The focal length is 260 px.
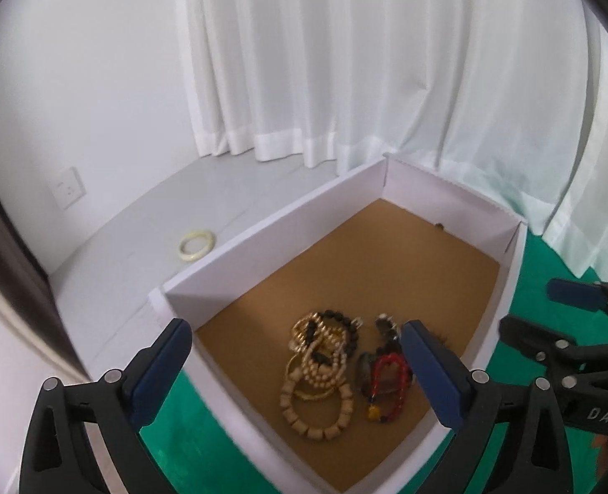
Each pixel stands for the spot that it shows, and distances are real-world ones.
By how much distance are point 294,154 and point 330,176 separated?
17.8cm

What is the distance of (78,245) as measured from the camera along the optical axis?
51.2cm

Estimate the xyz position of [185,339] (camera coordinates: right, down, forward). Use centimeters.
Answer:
(-5.0, 4.0, 9.7)

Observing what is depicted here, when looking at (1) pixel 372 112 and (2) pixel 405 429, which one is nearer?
(2) pixel 405 429

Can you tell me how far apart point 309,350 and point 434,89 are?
53.4 cm

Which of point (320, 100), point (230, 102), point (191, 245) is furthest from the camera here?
point (230, 102)

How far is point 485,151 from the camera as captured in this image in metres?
0.433

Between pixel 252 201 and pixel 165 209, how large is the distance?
23.8 cm

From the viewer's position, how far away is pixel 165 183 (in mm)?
708

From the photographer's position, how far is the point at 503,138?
38.8cm

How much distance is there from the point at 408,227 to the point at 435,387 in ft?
1.417

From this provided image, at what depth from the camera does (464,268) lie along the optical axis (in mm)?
384

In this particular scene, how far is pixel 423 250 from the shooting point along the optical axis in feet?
1.380

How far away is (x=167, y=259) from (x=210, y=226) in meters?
0.119

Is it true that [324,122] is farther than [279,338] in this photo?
Yes

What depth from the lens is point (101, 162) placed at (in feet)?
1.684

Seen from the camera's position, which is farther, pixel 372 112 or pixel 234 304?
pixel 372 112

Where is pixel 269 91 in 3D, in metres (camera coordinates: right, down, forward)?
(-0.092, -0.425, 0.605)

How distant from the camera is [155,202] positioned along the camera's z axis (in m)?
0.629

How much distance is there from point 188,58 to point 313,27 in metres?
0.425

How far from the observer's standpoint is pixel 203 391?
0.585 feet

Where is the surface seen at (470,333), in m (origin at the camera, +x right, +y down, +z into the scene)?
(0.240, 0.123, 0.298)

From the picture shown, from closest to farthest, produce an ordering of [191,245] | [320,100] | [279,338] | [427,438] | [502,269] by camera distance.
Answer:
[427,438] < [279,338] < [502,269] < [191,245] < [320,100]
